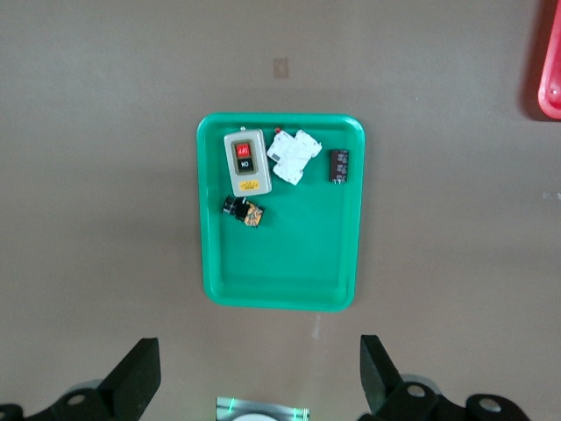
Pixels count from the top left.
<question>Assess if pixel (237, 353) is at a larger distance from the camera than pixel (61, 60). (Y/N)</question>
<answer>Y</answer>
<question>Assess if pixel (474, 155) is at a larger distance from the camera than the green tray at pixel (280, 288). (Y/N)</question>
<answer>N</answer>
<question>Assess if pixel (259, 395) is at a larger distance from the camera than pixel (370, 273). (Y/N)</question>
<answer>Y</answer>
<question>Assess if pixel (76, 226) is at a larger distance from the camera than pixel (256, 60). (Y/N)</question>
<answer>Y</answer>
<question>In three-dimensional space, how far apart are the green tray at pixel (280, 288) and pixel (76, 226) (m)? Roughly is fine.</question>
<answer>0.40 meters</answer>
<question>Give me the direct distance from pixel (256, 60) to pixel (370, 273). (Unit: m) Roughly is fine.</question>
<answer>0.40 meters</answer>
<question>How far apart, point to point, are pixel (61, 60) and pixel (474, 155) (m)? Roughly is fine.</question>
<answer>0.69 meters</answer>
